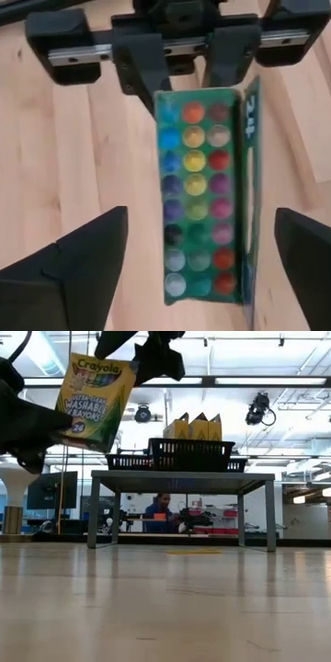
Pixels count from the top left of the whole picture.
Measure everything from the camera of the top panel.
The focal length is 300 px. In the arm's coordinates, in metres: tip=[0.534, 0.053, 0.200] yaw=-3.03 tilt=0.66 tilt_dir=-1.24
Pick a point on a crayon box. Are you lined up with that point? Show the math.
Crayon box: pixel (200, 199)
Going straight down, the gripper lands at: (208, 219)
Gap right in the picture ≈ -0.002 m
Gap up in the picture ≈ 0.007 m
Picture right, in the arm's axes = (cos(yaw), sin(yaw)) = (cos(-3.03), sin(-3.03)) = (-0.994, -0.111)
Picture up, in the arm's axes = (-sin(yaw), cos(yaw)) = (0.111, -0.994)
Move = gap right × picture right + gap up × picture up = -0.002 × (-0.994, -0.111) + 0.007 × (0.111, -0.994) = (0.003, -0.007) m
Target = tip + move = (0.534, 0.053) + (0.003, -0.007) = (0.537, 0.046) m
Distance to move = √(0.003² + (-0.007)²) = 0.008 m
Lined up (within 0.02 m)? 0.008 < 0.02, so yes
